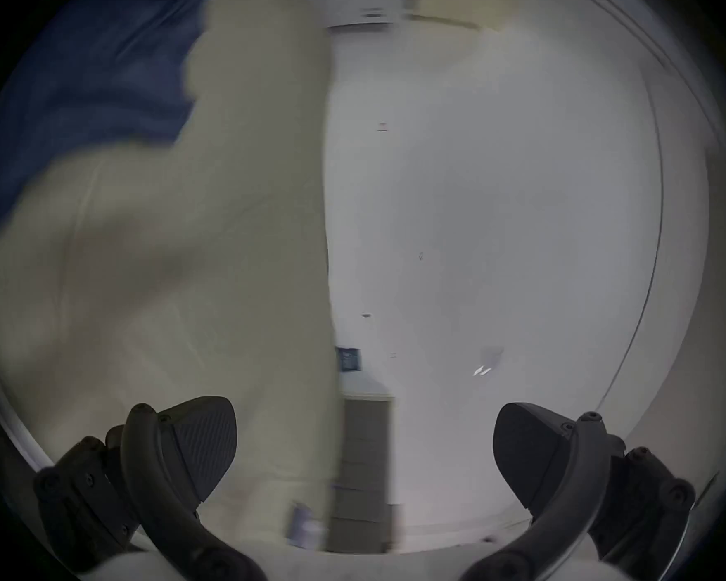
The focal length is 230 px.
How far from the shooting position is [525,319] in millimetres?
1173

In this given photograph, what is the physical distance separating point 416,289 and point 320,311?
0.504 metres

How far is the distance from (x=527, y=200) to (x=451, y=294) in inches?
25.94

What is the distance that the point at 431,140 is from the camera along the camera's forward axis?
3.050ft

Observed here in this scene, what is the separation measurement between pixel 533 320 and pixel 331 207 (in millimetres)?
1316

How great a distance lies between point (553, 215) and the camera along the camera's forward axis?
3.143 ft

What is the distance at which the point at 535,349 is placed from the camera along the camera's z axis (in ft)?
4.033

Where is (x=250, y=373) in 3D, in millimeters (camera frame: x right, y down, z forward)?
(-239, 176, 441)

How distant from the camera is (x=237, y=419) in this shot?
0.371 metres

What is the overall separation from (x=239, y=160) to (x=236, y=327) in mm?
317

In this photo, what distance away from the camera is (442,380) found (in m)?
1.364

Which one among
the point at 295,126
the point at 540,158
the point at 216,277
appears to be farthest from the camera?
the point at 540,158

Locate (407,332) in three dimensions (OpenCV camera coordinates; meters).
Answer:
(0.246, 0.234, 1.273)

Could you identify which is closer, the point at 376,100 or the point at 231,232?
the point at 231,232

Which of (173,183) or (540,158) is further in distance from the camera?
(540,158)

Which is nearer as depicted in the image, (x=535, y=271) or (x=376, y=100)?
(x=376, y=100)

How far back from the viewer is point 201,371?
11.79 inches

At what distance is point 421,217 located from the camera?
1.063 meters

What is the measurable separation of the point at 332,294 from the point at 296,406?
2.199 ft

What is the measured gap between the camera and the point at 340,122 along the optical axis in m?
0.935

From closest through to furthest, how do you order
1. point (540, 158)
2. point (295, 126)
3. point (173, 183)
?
point (173, 183), point (295, 126), point (540, 158)

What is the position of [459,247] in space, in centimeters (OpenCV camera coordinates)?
(47.6, -21.5, 109.0)

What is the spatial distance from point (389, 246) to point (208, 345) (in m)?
0.937
